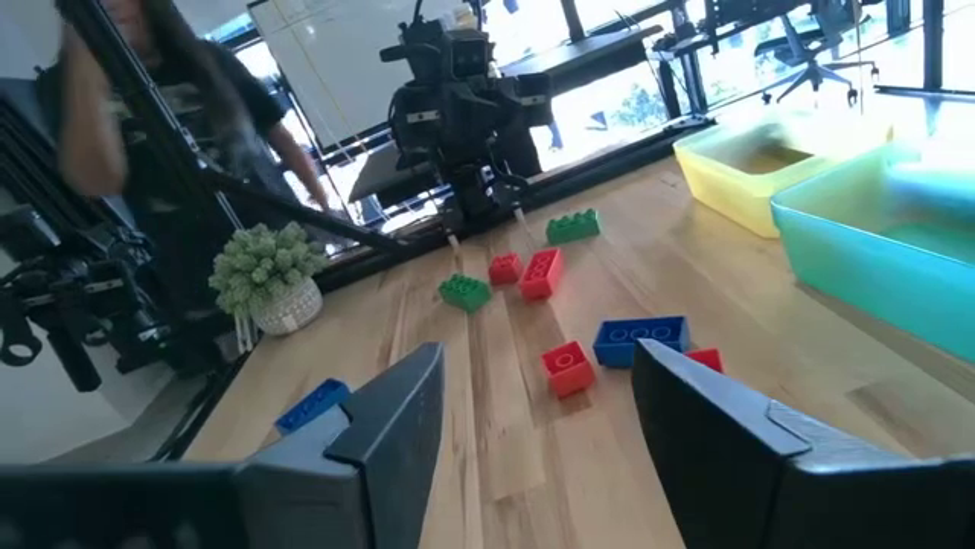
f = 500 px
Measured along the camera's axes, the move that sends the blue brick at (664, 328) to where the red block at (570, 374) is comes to 2.7 inches left, 1.3 inches down and 0.0 inches forward.
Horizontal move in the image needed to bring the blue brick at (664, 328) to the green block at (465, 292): left.
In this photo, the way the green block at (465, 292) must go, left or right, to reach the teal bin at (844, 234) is right.
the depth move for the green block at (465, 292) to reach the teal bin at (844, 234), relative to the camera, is closer
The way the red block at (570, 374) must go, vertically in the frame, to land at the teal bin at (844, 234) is up.
